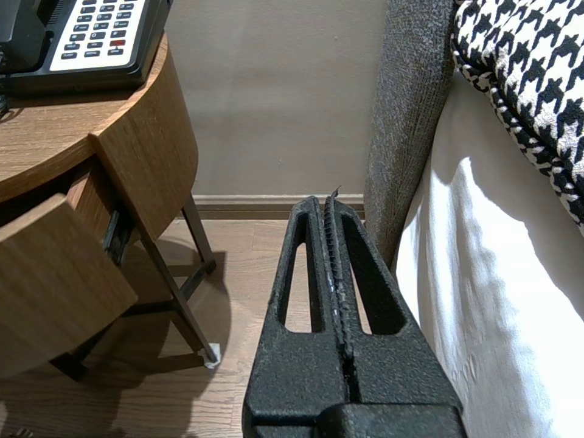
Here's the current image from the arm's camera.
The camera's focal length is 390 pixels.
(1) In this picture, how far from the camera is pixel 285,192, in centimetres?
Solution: The camera is separated from pixel 285,192 by 94.4 centimetres.
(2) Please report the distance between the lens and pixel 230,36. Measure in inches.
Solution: The range from the camera to pixel 230,36 is 25.0 inches.
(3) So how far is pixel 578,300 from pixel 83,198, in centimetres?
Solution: The distance from pixel 578,300 to pixel 83,198 is 37.0 centimetres.
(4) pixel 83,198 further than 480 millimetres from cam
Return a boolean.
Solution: False
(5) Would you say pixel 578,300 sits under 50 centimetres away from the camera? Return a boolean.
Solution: True
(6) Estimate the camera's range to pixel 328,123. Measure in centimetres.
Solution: In this image, the depth of pixel 328,123 is roughly 73.7 centimetres.
